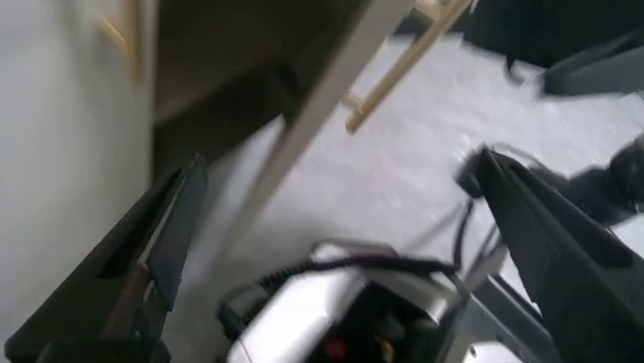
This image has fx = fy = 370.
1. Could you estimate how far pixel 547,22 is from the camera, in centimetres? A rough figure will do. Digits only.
27
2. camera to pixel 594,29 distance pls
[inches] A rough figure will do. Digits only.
10
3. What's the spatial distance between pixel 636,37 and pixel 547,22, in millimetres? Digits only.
75
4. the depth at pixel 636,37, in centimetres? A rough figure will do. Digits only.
21
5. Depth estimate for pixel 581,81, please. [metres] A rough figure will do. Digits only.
0.19
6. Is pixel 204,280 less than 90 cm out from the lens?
yes
